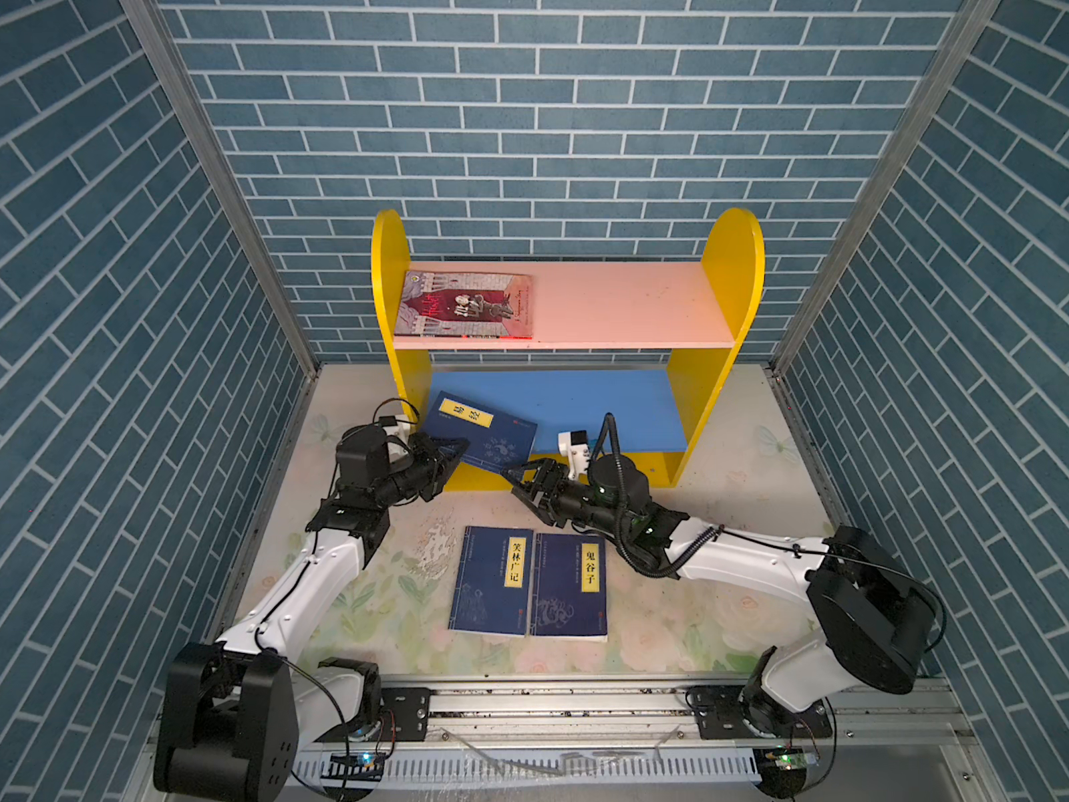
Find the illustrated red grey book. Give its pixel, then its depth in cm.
(468, 305), 74.1 cm
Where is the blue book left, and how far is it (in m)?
(492, 579), 0.872 m
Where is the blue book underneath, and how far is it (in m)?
(569, 601), 0.856 m
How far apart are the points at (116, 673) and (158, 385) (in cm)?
41.0
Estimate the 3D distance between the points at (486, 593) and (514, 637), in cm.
8.8
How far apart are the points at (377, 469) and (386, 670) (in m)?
0.379
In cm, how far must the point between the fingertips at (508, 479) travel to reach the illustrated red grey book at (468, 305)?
27.8
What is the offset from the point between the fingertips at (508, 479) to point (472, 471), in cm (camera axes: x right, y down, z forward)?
-5.8, -1.2, 0.9
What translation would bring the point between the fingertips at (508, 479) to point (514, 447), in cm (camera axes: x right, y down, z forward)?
0.8, -4.7, 5.5
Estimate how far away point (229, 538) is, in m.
0.946
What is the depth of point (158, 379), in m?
0.763
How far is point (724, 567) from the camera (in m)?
0.558
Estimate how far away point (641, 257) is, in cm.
104.8
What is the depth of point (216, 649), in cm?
42.4
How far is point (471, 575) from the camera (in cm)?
88.2
